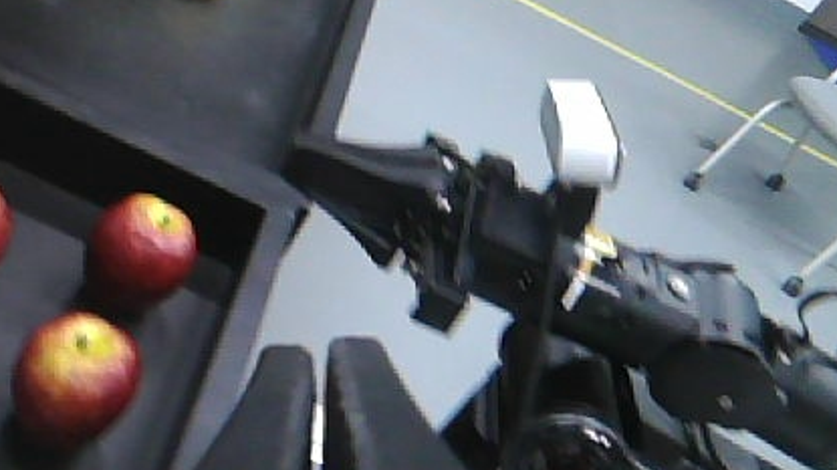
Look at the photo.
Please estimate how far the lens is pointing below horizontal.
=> 33°
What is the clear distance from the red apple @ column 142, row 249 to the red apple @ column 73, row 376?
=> 0.075 metres
